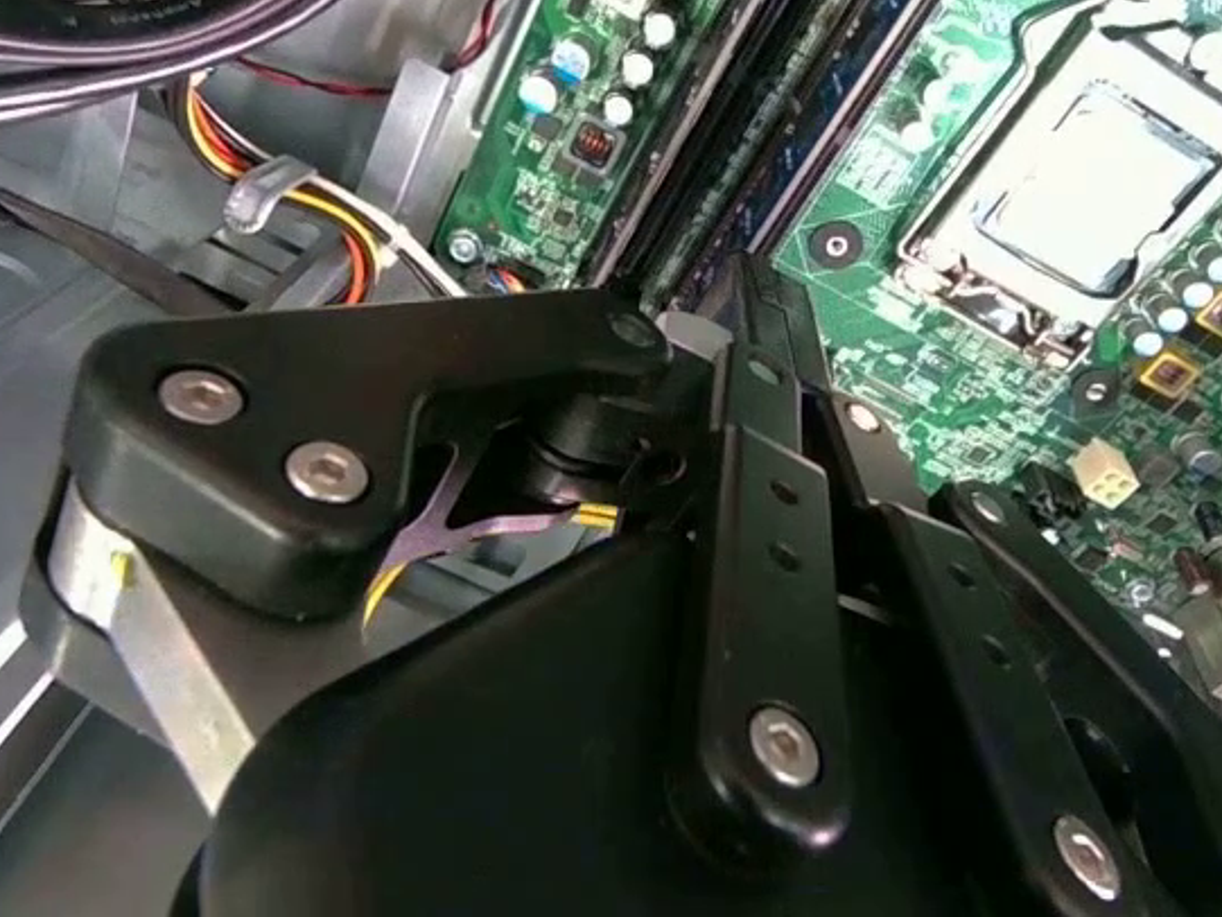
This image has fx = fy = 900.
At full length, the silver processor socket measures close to 73 millimeters.
